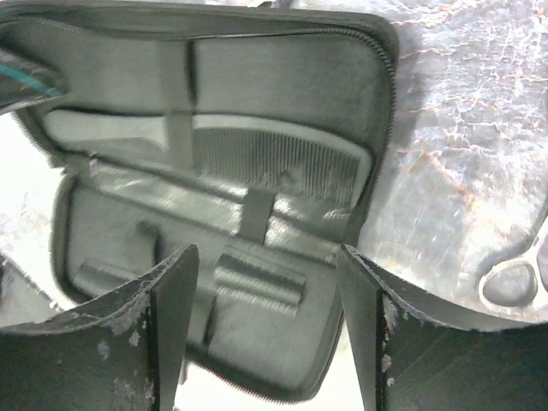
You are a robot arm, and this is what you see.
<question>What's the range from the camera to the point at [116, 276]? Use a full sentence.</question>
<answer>In this image, the depth of the point at [116, 276] is roughly 24.3 cm.</answer>
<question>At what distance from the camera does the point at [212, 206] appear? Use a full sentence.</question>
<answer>The z-distance from the camera to the point at [212, 206] is 20.5 cm.</answer>
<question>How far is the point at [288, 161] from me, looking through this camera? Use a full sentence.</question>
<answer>From the viewpoint of this photo, the point at [288, 161] is 17.1 cm away.</answer>
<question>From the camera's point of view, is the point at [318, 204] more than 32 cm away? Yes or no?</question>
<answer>No.</answer>
